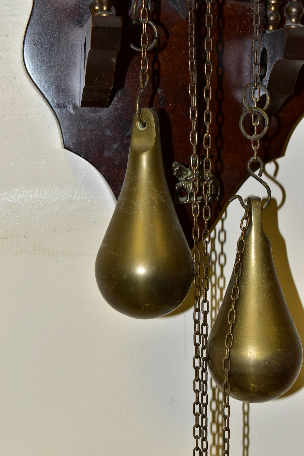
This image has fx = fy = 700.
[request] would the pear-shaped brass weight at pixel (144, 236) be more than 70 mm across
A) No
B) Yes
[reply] A
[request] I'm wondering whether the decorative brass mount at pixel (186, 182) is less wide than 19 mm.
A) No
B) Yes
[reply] A
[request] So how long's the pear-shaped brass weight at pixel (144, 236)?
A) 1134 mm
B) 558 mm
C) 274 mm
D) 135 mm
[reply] D
